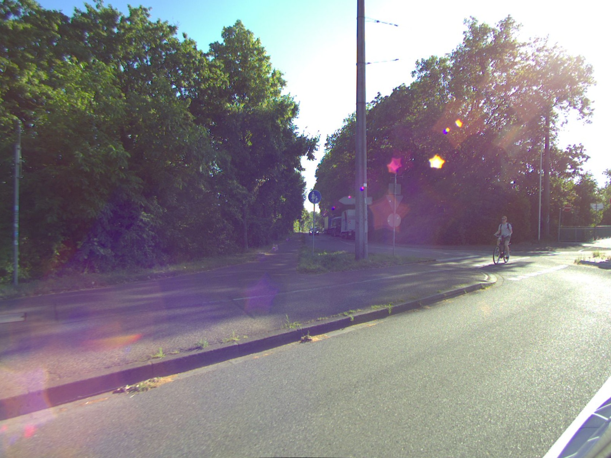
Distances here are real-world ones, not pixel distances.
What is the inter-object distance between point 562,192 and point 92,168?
40.9 m

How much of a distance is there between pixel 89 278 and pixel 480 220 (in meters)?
29.0

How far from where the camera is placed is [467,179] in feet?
104

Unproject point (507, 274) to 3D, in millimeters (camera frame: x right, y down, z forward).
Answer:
(6023, 1300, 11441)

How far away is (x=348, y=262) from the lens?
44.6ft

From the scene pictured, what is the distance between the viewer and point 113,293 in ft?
23.8

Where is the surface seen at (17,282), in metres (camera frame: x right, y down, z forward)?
(-5.95, 1.07, 7.75)

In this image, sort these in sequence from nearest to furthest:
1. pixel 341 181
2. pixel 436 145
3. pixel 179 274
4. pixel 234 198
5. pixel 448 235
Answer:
1. pixel 179 274
2. pixel 234 198
3. pixel 448 235
4. pixel 436 145
5. pixel 341 181

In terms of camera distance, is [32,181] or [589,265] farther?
[589,265]

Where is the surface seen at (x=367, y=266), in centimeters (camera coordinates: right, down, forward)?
(212, 125, 1300)

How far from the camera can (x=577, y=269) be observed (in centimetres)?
1293

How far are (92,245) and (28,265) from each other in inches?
54.1

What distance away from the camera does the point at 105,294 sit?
7.16m

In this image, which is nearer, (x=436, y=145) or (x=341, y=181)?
(x=436, y=145)

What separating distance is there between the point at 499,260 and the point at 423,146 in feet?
65.1

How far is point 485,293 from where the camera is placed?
8.35m

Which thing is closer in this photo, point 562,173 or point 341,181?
point 562,173

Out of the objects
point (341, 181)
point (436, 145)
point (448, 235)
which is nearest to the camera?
point (448, 235)

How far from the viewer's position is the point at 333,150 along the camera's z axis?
45.7 m

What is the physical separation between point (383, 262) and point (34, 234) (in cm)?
1069

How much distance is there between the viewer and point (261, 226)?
2828cm

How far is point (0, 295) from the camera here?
6774 mm

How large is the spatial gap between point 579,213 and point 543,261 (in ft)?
77.4
